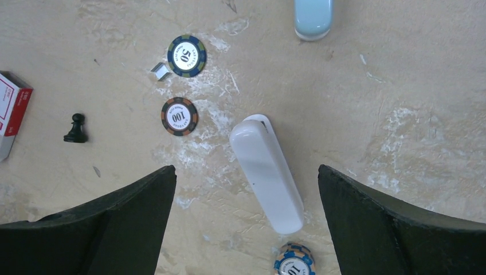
Question: Which way should I jog the tool to line it up with the blue stapler, left or right?
Answer: Right for the blue stapler.

Question: Must the jaws be moved left so they line up with the small red-and-white box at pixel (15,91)?
Answer: yes

